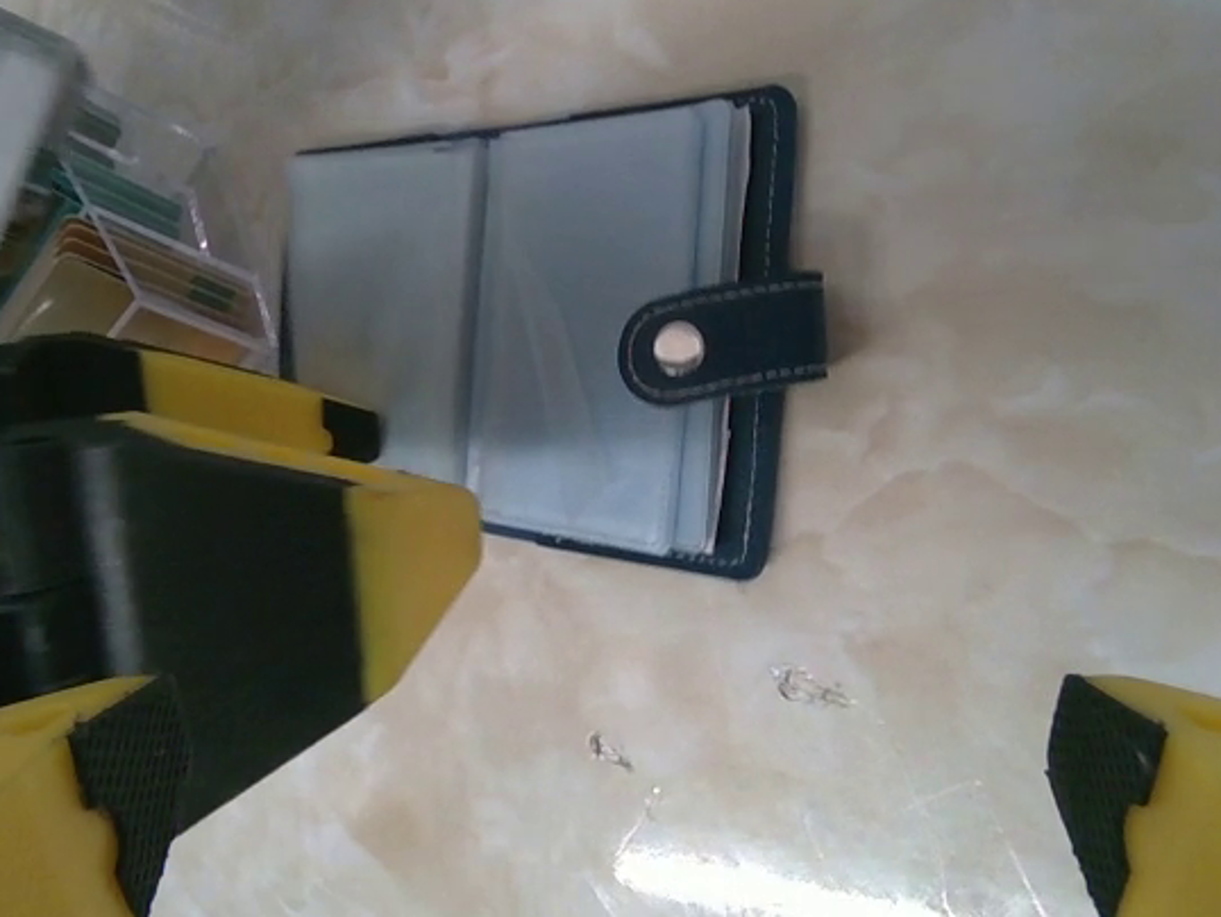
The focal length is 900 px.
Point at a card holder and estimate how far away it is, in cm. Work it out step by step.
Pixel: (486, 284)
Edges: (524, 126), (584, 551)
Apparent span = √((584 − 524)² + (551 − 126)²) = 429 px
Actual span ≈ 10.5 cm
Distance from the camera = focal length × actual span / apparent span = 900 × 10.5 / 429 = 22.0 cm
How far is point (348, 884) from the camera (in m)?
0.248
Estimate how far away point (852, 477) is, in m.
0.178
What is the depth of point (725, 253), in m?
0.191
